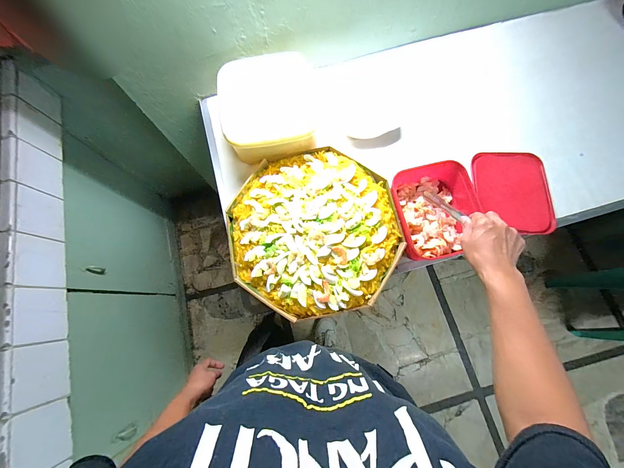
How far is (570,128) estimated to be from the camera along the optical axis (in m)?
0.67

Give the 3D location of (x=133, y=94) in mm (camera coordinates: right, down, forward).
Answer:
(-403, -317, 607)

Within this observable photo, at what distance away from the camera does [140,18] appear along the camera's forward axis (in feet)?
1.60

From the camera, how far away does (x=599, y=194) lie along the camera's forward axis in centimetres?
61.2

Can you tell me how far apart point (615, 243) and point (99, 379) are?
6.511 feet

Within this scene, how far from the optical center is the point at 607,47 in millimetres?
762

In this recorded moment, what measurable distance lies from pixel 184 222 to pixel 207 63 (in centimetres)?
95.9

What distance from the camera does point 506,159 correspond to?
2.088 ft

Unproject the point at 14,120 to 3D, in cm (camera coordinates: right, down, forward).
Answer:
(-65.9, -25.2, 59.4)

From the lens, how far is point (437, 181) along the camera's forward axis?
0.62 m

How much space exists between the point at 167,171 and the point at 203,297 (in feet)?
2.10

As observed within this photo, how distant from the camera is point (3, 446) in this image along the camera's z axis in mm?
447

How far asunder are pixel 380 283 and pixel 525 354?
248mm

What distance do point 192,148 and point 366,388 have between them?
0.81m

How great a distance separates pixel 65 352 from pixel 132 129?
2.909 ft

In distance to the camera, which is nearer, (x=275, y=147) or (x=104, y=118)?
(x=275, y=147)

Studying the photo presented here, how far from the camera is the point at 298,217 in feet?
1.83

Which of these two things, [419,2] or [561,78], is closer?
[419,2]

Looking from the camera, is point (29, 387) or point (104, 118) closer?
point (29, 387)

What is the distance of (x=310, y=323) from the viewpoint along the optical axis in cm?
123.9

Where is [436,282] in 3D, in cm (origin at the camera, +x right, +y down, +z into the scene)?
(59.6, 23.2, 128.0)

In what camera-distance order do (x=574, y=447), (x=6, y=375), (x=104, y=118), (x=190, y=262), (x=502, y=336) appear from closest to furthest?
(x=574, y=447) < (x=502, y=336) < (x=6, y=375) < (x=104, y=118) < (x=190, y=262)

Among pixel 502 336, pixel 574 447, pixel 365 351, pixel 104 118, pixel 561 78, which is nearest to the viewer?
pixel 574 447
